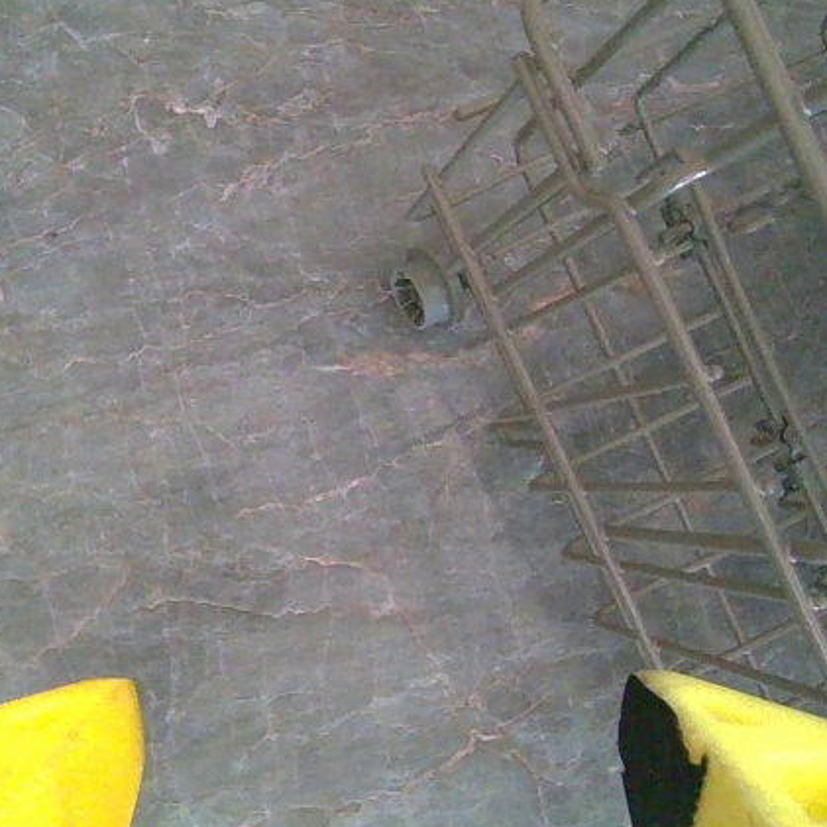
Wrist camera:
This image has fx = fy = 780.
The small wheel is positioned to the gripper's right.
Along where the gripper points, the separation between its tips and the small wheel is 22.2 cm.
